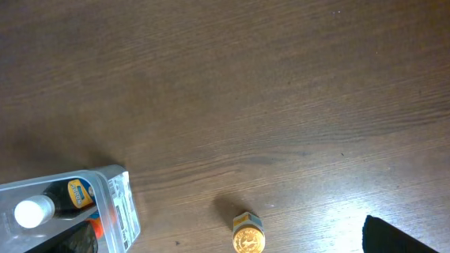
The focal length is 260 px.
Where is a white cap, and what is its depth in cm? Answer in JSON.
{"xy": [34, 210], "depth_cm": 25.7}
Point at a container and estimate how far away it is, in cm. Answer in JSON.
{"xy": [1, 239], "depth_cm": 39.0}
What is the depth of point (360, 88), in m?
0.339
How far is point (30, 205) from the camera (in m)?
0.257
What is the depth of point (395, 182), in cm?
34.7
